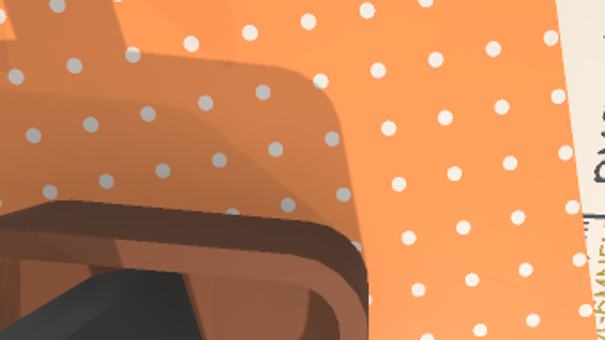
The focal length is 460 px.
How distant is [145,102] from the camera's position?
16.4 cm

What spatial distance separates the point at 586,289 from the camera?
149 mm

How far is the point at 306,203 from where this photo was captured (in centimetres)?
16.0

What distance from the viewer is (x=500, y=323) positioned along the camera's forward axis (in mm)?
155

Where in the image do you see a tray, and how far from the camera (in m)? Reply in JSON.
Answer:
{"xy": [224, 310], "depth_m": 0.166}

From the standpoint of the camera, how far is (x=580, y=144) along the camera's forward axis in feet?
0.473

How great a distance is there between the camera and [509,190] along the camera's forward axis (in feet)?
0.488

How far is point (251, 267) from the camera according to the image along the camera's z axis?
127 mm
